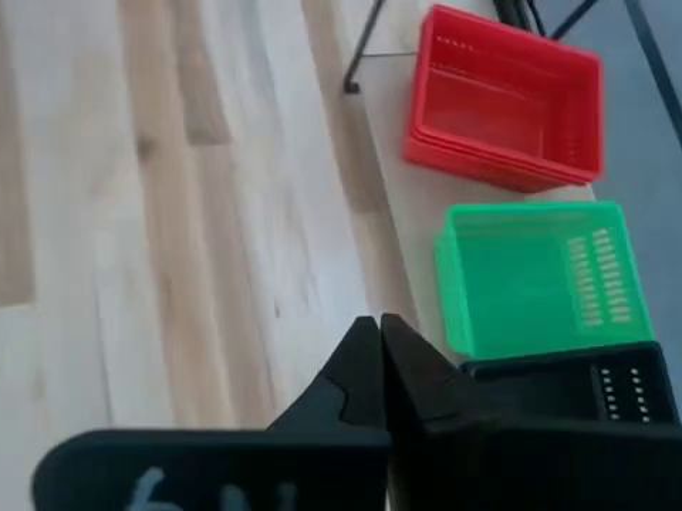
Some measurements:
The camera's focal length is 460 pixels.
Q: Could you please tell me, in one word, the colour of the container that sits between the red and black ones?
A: Green
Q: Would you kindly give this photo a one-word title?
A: Baskets
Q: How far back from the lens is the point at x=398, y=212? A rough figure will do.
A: Around 390 mm.
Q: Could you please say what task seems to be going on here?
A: Possibly sorting items into baskets
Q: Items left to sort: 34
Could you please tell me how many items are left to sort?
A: 34 items
